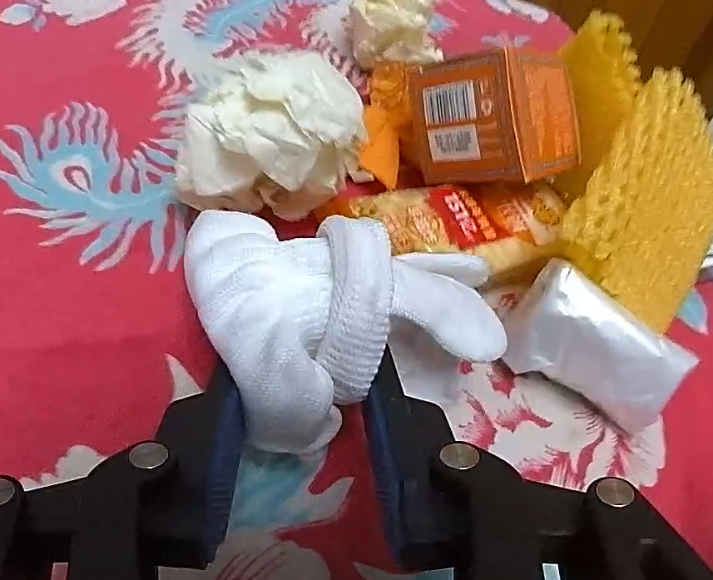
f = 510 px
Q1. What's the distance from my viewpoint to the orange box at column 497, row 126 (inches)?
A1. 6.1 inches

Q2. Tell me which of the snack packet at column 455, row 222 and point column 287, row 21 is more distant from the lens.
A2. Point column 287, row 21

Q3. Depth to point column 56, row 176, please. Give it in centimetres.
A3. 16.0 centimetres

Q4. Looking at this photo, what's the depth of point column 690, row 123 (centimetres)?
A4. 14.6 centimetres

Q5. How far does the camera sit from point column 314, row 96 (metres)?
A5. 0.122 metres

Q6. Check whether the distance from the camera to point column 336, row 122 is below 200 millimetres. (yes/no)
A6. Yes

